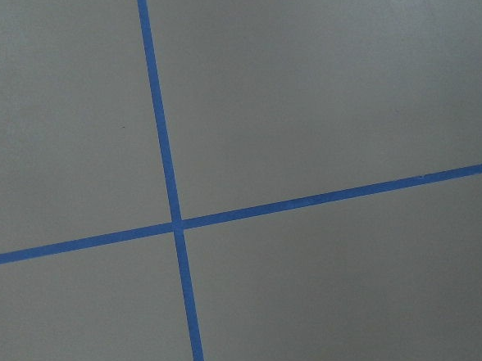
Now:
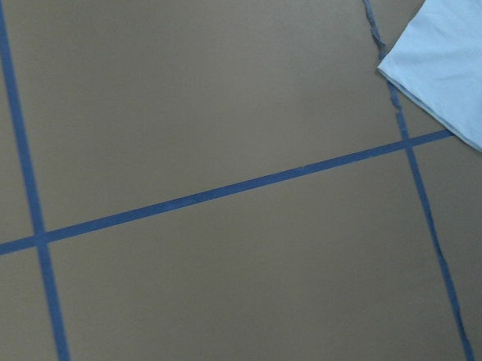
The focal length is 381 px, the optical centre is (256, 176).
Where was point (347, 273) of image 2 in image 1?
[463, 286]
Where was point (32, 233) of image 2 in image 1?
[170, 220]
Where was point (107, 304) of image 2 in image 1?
[231, 291]
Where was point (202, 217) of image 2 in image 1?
[320, 217]
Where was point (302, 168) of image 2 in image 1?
[421, 176]
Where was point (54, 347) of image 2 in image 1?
[184, 324]
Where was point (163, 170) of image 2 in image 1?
[286, 171]
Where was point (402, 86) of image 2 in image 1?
out of view
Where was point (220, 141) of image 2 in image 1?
[340, 146]
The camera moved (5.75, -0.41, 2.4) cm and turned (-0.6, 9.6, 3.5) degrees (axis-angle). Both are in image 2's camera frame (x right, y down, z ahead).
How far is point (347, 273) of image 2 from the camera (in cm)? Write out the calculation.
In image 1: (463, 286)
Lens distortion: small
Without the rotation = (463, 286) rotated by (0.6, -9.6, -3.5) degrees = (392, 264)
Disparity in x = 392 - 347 = 45 px
Pixels from centre = 392 - 256 = 136 px
Depth = (focal length * move right - pixels from centre * move ahead) / disparity = (381 * 5.75 - 136 * 2.4) / 45 = (2190.75 - 326.4) / 45 = 1864.35 / 45 = 41.4 cm
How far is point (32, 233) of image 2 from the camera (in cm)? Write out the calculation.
In image 1: (170, 220)
Lens distortion: small
Without the rotation = (170, 220) rotated by (0.6, -9.6, -3.5) degrees = (103, 226)
Disparity in x = 103 - 32 = 71 px
Pixels from centre = 103 - 256 = -153 px
Depth = (focal length * move right - pixels from centre * move ahead) / disparity = (381 * 5.75 - (-153) * 2.4) / 71 = (2190.75 - (-367.2)) / 71 = 2557.95 / 71 = 36.0 cm
